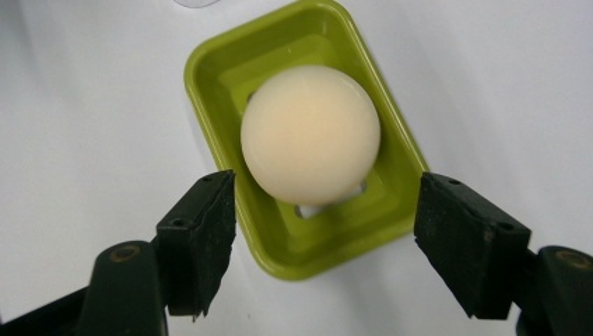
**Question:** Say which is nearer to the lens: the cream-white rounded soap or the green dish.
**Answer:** The cream-white rounded soap is nearer.

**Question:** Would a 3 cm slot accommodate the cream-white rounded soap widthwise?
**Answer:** no

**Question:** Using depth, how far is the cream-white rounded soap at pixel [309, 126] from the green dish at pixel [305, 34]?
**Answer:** Around 7 cm, point to point.

